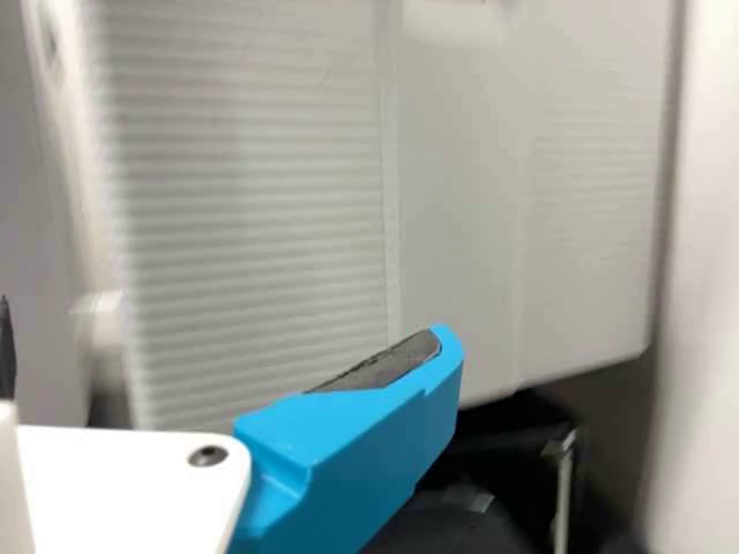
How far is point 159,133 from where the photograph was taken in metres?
0.180

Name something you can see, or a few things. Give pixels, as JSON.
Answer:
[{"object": "ribbed door", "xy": [255, 207]}]

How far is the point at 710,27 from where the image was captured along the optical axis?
23.8 centimetres

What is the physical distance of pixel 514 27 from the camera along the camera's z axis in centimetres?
21.0

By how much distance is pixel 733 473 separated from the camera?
0.904 ft
